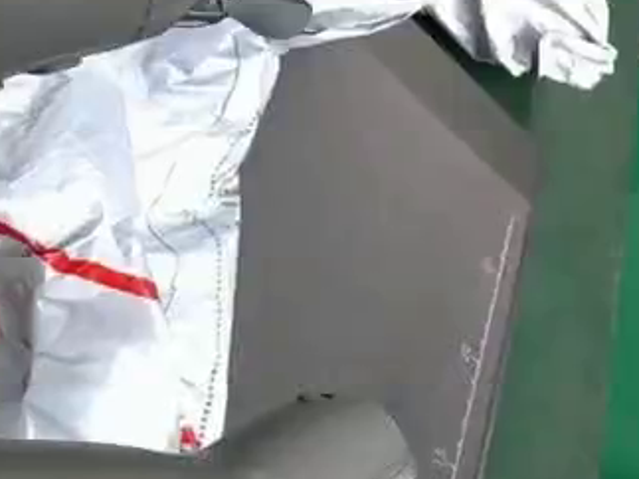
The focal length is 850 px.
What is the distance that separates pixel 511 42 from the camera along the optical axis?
0.46m

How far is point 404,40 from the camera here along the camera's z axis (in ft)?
1.39

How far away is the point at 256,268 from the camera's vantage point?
1.025 feet

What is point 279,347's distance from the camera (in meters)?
0.31

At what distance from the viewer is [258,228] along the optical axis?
1.045 feet
